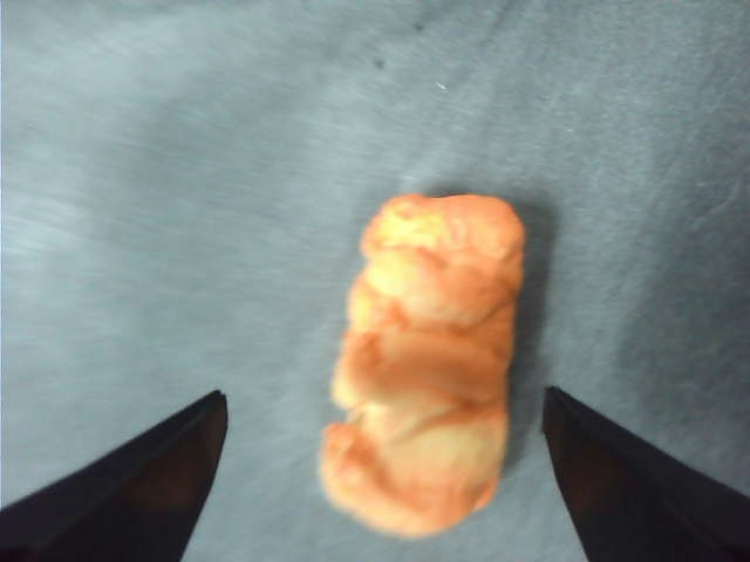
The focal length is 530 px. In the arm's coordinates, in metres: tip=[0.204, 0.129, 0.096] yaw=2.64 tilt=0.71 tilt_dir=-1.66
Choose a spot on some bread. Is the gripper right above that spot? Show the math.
Bread: pixel (427, 357)
Going straight down, the gripper lands at: (428, 410)
Gap right in the picture ≈ -0.001 m
Gap up in the picture ≈ 0.016 m
Picture right, in the arm's axes = (cos(yaw), sin(yaw)) = (cos(2.64), sin(2.64)) = (-0.877, 0.481)
Picture up, in the arm's axes = (-sin(yaw), cos(yaw)) = (-0.481, -0.877)
Move = gap right × picture right + gap up × picture up = -0.001 × (-0.877, 0.481) + 0.016 × (-0.481, -0.877) = (-0.007, -0.015) m
New position = tip + move = (0.204, 0.129) + (-0.007, -0.015) = (0.197, 0.114) m
Length of the move = √((-0.007)² + (-0.015)²) = 0.017 m
Lined up (within 0.02 m)? 0.017 < 0.02, so yes
